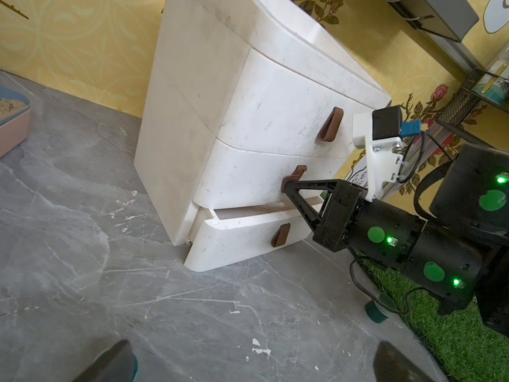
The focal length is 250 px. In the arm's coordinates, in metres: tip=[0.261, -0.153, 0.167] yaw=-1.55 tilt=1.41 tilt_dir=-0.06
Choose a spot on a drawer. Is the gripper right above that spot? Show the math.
Drawer: at (231, 236)
Where the gripper would land: below the image
Gap right in the image ≈ 0.026 m
Gap up in the image ≈ 0.175 m
Image right, in the arm's axes = (cos(yaw), sin(yaw)) = (cos(-1.55), sin(-1.55)) = (0.021, -1.000)
Image up, in the arm's axes = (-sin(yaw), cos(yaw)) = (1.000, 0.021)
Move = gap right × image right + gap up × image up = 0.026 × (0.021, -1.000) + 0.175 × (1.000, 0.021) = (0.176, -0.022) m
Goal = tip + move = (0.261, -0.153) + (0.176, -0.022) = (0.437, -0.175) m
Distance to move = √(0.176² + (-0.022)²) = 0.177 m
Lined up (within 0.02 m)? 0.177 ≥ 0.02, so no
